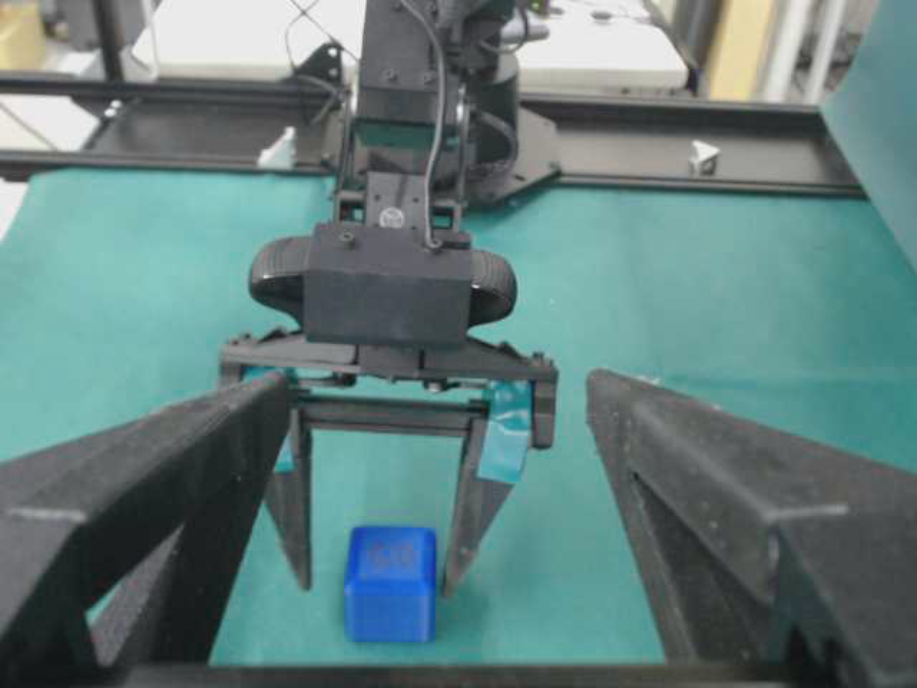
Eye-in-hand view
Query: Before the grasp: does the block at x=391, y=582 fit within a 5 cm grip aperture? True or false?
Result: true
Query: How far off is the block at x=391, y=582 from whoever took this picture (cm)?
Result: The block at x=391, y=582 sits about 40.0 cm away.
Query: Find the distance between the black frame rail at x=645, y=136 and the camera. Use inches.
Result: Its depth is about 32.3 in.
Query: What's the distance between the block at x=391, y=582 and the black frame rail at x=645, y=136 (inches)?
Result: I'd say 21.6 in.
